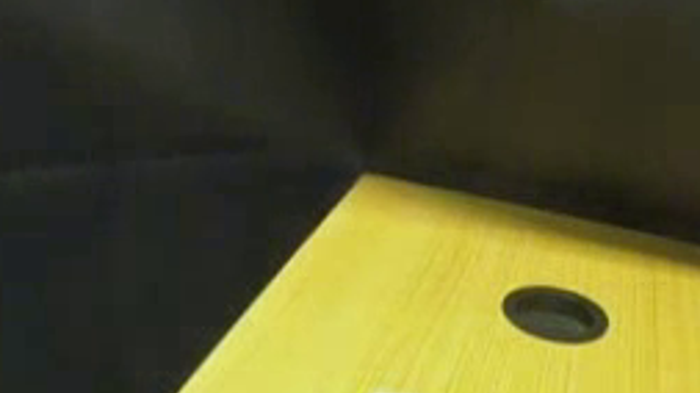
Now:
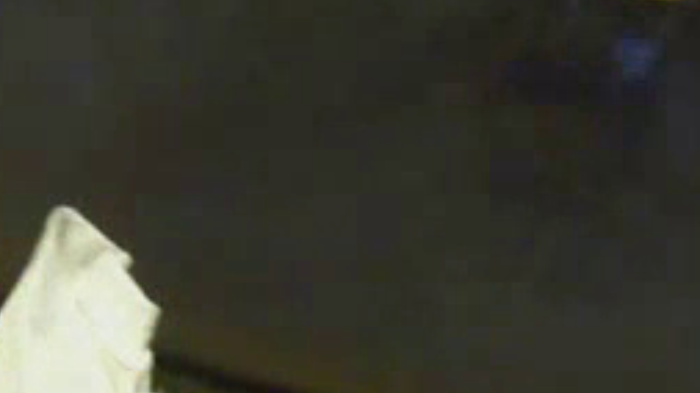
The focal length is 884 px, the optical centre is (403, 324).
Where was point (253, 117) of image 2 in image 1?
out of view
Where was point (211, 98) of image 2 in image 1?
out of view
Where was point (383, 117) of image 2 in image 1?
out of view
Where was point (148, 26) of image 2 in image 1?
out of view
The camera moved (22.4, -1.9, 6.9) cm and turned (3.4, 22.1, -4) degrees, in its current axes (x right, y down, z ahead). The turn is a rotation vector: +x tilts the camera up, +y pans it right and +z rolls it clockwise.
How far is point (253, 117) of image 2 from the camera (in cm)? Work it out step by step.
Match in image 1: out of view, so can't triangulate
Depth ≈ 39.5 cm
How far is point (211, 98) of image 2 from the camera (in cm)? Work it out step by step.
Match in image 1: out of view, so can't triangulate
Depth ≈ 38.8 cm
